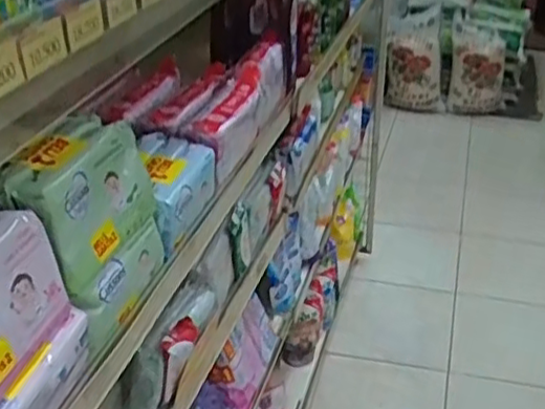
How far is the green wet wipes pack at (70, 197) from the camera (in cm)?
61.6
